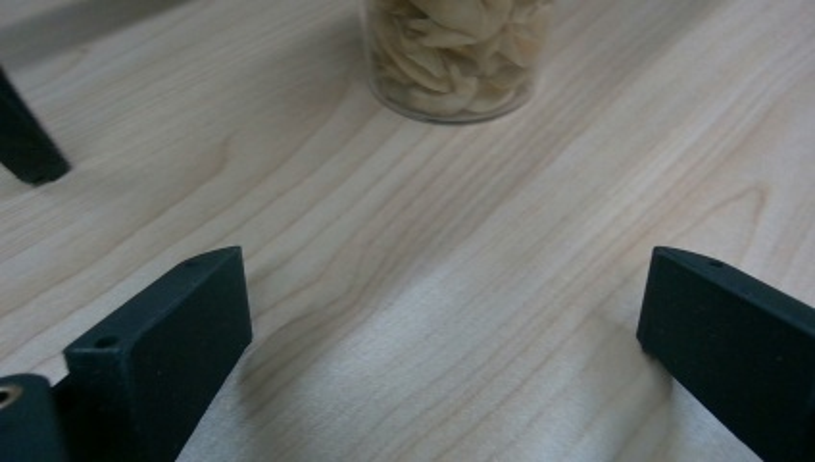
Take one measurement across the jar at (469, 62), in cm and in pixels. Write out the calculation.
Actual size ≈ 6.8 cm
Edges: (368, 62), (537, 62)
Apparent size = 537 − 368 = 169 px
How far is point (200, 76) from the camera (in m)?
0.201
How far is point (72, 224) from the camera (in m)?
0.150
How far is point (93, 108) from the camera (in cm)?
19.0
